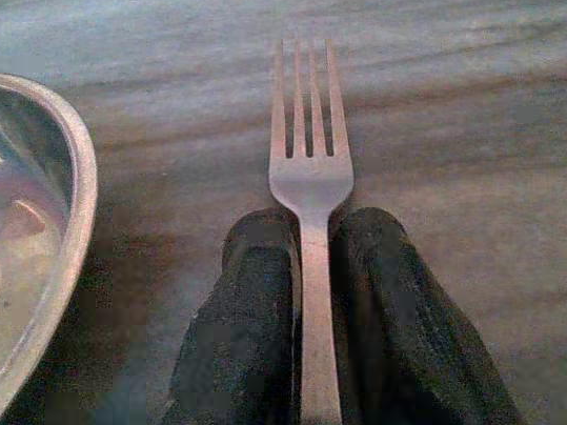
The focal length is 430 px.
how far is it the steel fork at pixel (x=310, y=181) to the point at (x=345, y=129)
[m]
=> 0.020
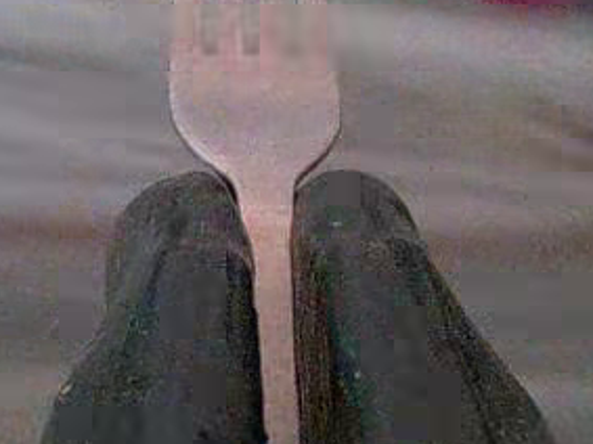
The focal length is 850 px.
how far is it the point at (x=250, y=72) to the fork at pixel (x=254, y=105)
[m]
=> 0.007
